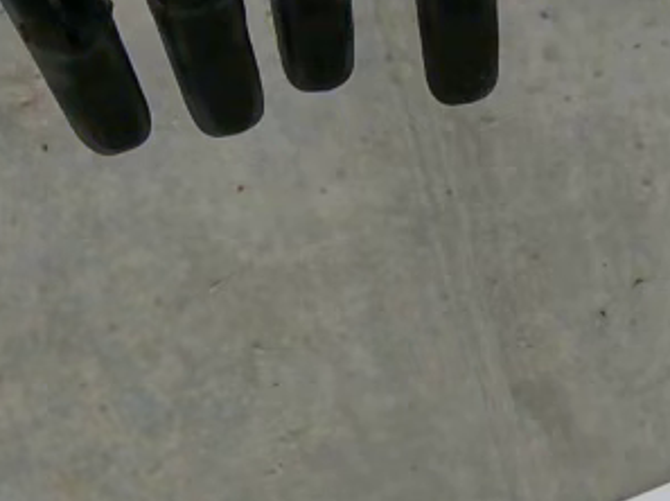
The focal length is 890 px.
How far does the spot at pixel 348,113 lie from the point of view of this shot, in mm? Answer in a sentence.
The spot at pixel 348,113 sits 644 mm from the camera.
Report the depth value at the spot at pixel 522,470. I need it in mm. Answer in a sentence.
Relative to the camera, the spot at pixel 522,470 sits at a depth of 665 mm.
How far is the spot at pixel 330,353 from me, looking through this camera, in mm? Answer in a sentence.
The distance between the lens and the spot at pixel 330,353 is 642 mm.
the spot at pixel 623,319 further than 380 mm from cam
(yes/no)
Yes.
Tell me the distance between the spot at pixel 348,113 and the spot at pixel 131,28. I need it in mm. Answer in a sentence.
The vector from the spot at pixel 348,113 to the spot at pixel 131,28 has a length of 149 mm.
How far off is the spot at pixel 131,28 from whoever took this picture, in mm? Answer in a sentence.
Measured from the camera, the spot at pixel 131,28 is 620 mm away.
Let me know the depth of the spot at pixel 441,174. I need it in mm. Answer in a sentence.
Judging by eye, the spot at pixel 441,174 is 654 mm from the camera.
